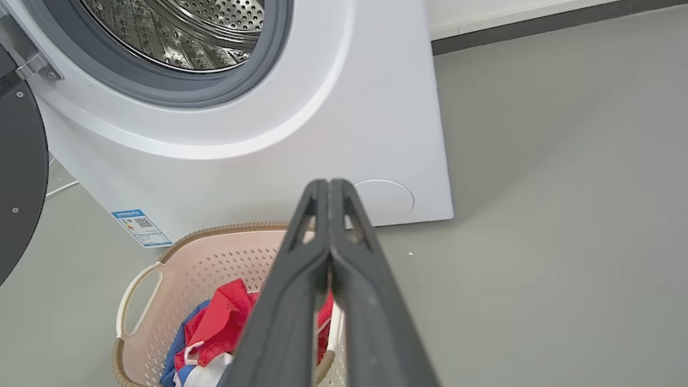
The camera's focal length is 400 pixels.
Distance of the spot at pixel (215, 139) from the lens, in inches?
23.5 in
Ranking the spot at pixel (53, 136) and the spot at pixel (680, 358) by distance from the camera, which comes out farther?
The spot at pixel (53, 136)
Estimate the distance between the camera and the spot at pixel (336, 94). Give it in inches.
19.8 in
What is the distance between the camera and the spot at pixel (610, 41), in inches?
36.6 in
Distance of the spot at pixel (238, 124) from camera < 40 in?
Yep
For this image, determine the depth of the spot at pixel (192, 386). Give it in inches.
19.2 in
